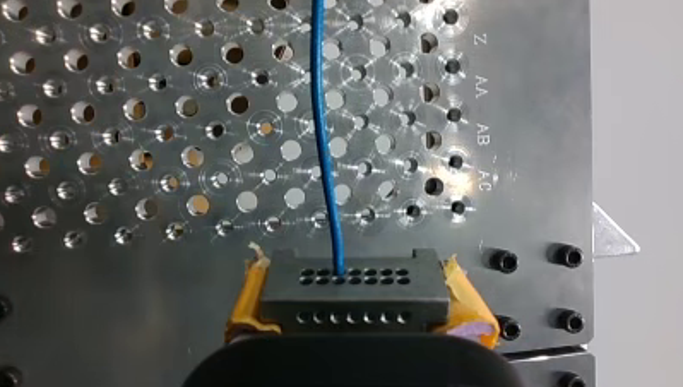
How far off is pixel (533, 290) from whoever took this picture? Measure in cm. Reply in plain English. Maybe 23.1 centimeters.
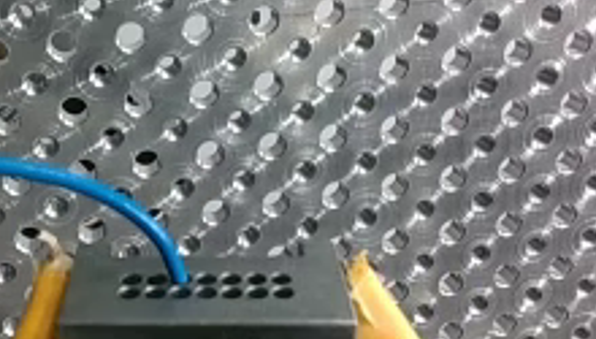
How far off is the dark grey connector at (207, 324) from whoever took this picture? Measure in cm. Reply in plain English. Maybe 11.2 centimeters.
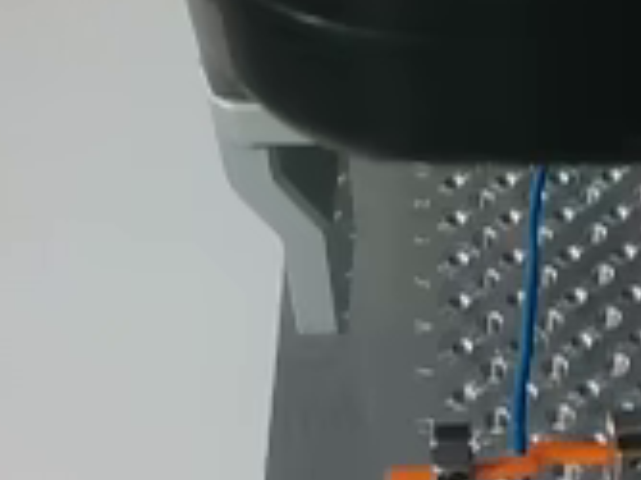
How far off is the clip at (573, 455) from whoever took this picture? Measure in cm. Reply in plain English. Maybe 16.5 centimeters.
